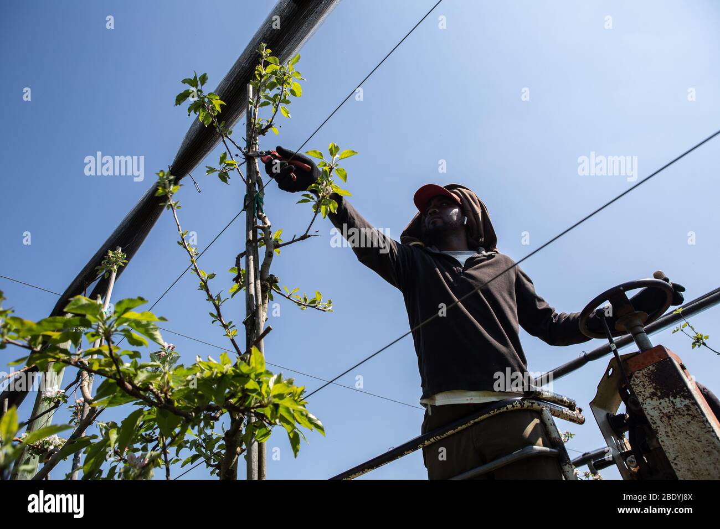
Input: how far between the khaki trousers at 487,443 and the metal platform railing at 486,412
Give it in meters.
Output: 0.13 m
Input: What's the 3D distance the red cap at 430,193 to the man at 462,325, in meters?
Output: 0.70 m
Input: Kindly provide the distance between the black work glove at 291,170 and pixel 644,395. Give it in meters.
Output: 1.15 m
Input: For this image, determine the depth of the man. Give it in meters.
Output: 2.03 m
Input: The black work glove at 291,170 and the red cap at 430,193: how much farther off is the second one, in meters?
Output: 0.66 m
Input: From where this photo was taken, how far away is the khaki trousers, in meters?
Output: 1.79 m
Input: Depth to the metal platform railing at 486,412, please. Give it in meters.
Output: 1.71 m
